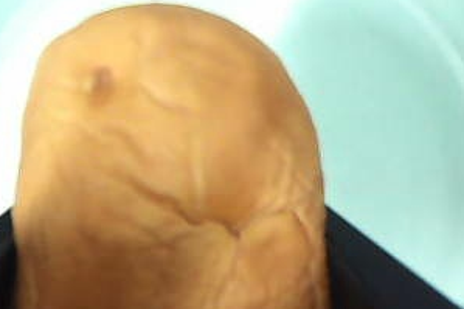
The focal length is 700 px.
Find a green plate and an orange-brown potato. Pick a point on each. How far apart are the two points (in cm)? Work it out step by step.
Green plate: pixel (432, 73), depth ≈ 19.8 cm
Orange-brown potato: pixel (173, 305), depth ≈ 8.7 cm
Gap in the image plane ≈ 7.9 cm
Depth gap = 19.8 - 8.7 = 11.1 cm
Distance = √(gap in the image plane² + depth gap²) = √(7.9² + 11.1²) = 13.6 cm
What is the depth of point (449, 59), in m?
0.197
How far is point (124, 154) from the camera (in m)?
0.092
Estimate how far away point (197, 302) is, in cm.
8.7
